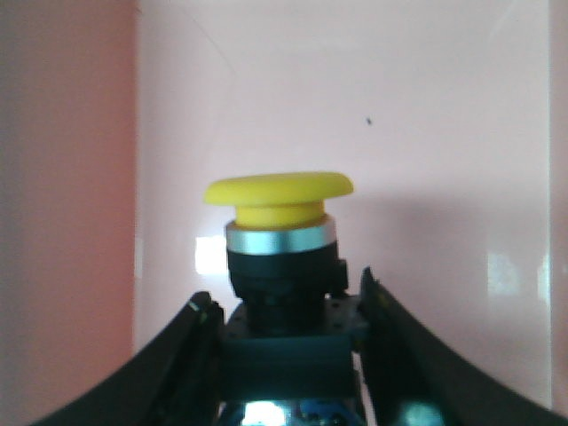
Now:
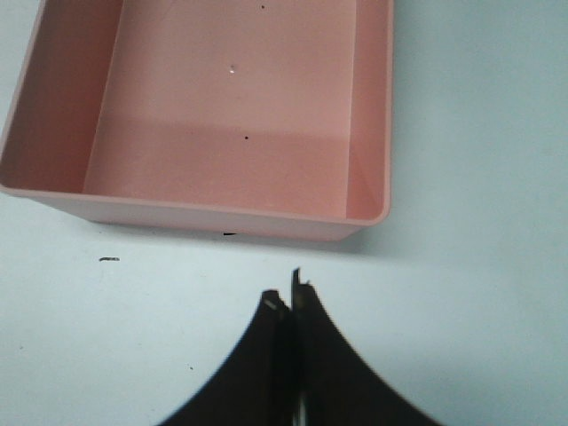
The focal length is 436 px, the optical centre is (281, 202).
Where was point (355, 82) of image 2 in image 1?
[565, 267]
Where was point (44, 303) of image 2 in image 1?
out of view
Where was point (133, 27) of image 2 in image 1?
[154, 176]
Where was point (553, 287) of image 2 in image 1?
out of view
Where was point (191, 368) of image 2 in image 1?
out of view
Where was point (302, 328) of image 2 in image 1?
on the gripper
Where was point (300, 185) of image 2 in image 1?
out of view
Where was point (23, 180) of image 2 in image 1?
out of view
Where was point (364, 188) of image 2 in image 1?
out of view
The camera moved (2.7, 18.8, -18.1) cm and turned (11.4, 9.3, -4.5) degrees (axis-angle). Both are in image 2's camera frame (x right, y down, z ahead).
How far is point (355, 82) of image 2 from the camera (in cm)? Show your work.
In image 1: (565, 267)
Lens distortion: small
Corrected for the turn = (565, 267) rotated by (-11.4, -9.3, 4.5) degrees = (476, 369)
Disparity in y = 369 − 82 = 287 px
Pixels from centre = 369 − 202 = 167 px
Depth = (focal length × move down − pixels from centre × move ahead) ÷ disparity = (436 × 18.8 − 167 × (-18.1)) ÷ 287 = (8196.8 − (-3022.7)) ÷ 287 = 11219.5 ÷ 287 = 39.1 cm
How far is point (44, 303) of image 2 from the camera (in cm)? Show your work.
In image 1: out of view, so can't triangulate
Depth ≈ 34.3 cm
